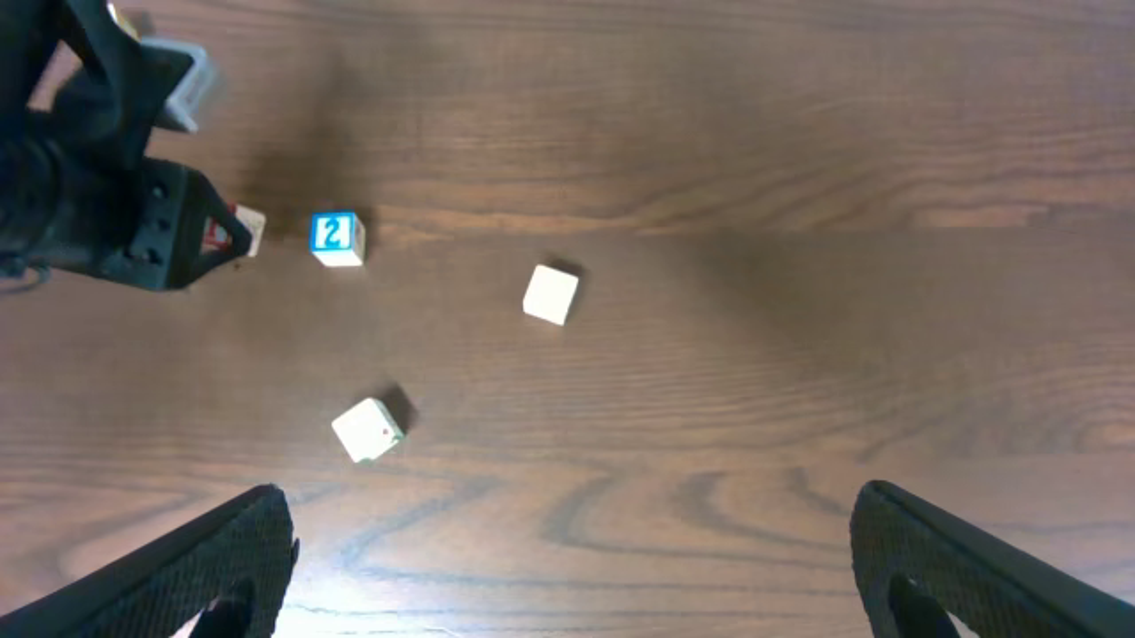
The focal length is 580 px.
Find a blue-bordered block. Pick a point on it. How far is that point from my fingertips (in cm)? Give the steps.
Where the fingertips would meet: pixel (561, 527), depth: about 9.5 cm
Blue-bordered block: pixel (337, 227), depth: about 40.5 cm
Ahead = object depth - fingertip depth = 40.5 - 9.5 = 31.0 cm
Right of the fingertips: about -15.8 cm
Down from the fingertips: about -9.7 cm
Straight-line distance = sqrt(ahead^2 + right^2 + down^2) = sqrt(31.0^2 + (-15.8)^2 + (-9.7)^2) = 36.1 cm
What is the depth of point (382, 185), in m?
0.450
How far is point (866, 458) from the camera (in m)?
0.412
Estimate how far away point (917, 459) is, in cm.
41.3
